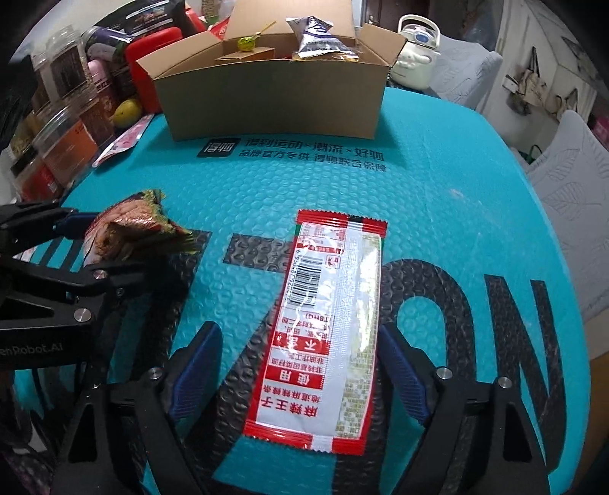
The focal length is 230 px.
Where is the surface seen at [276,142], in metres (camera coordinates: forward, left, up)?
(0.210, 0.022, 0.115)

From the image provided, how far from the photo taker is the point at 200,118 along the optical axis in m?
0.200

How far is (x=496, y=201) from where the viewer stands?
173mm

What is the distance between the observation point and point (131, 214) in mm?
91

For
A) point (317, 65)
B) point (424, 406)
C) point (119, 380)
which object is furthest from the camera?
point (317, 65)

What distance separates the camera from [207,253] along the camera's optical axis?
144mm

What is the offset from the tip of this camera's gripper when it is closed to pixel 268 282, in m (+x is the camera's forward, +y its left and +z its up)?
(0.004, 0.019, 0.023)

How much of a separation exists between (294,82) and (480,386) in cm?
24.0

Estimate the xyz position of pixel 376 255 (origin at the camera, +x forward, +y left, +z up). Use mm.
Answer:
(133, -45, 3)

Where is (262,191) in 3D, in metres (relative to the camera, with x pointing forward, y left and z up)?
(0.172, 0.028, 0.052)

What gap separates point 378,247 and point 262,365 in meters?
0.093

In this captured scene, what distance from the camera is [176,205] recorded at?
6.60 inches

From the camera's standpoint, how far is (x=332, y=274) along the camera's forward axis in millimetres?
127

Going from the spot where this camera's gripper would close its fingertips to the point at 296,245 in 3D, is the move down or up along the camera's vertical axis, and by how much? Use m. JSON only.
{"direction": "up", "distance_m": 0.045}

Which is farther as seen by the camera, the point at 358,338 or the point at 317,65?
the point at 317,65

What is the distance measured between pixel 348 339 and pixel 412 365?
40 mm

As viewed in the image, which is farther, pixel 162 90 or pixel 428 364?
pixel 162 90

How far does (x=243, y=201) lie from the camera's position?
0.167 meters

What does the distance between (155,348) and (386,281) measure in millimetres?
143

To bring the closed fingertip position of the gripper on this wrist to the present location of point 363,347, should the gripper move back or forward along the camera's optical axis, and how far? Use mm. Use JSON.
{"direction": "back", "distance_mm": 21}

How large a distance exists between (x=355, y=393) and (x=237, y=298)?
0.266ft

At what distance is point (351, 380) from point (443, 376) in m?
0.048

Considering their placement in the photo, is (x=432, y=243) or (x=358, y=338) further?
(x=432, y=243)

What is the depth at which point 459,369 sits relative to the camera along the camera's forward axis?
0.103 metres

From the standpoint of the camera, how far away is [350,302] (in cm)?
12.0

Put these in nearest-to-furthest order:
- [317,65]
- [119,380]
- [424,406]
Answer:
[424,406] < [119,380] < [317,65]

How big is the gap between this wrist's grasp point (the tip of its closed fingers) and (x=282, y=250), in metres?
0.046
